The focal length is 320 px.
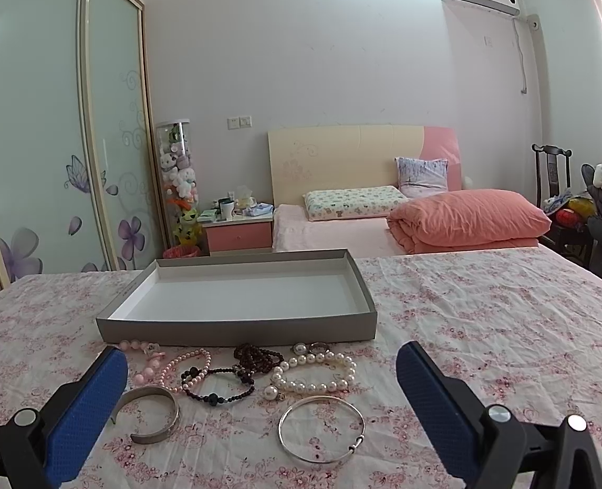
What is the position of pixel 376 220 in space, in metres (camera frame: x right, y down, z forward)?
(0.454, -0.141, 1.898)

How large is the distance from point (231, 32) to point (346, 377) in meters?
2.534

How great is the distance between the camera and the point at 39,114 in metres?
0.984

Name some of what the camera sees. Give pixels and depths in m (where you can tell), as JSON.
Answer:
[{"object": "empty grey tray", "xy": [237, 331], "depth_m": 0.330}, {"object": "silver cuff", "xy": [153, 412], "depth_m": 0.237}, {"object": "thin silver bangle", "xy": [321, 429]}]

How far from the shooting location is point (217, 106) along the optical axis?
7.255ft

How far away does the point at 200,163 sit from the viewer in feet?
7.629

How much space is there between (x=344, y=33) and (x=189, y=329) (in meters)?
2.503

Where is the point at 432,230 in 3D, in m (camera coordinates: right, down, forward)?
(0.519, -0.058, 1.209)

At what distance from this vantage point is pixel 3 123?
2.525 ft

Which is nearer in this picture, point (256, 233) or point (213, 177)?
point (256, 233)

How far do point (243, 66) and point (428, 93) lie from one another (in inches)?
57.39

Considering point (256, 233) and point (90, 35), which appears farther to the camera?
point (256, 233)

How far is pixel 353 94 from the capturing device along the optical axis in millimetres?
2242

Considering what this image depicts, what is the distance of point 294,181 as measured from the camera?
2.321 m

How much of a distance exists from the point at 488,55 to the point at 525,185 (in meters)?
1.237

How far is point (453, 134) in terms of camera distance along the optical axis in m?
2.295

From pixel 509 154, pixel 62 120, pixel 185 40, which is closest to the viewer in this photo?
pixel 62 120

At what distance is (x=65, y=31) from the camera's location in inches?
41.78
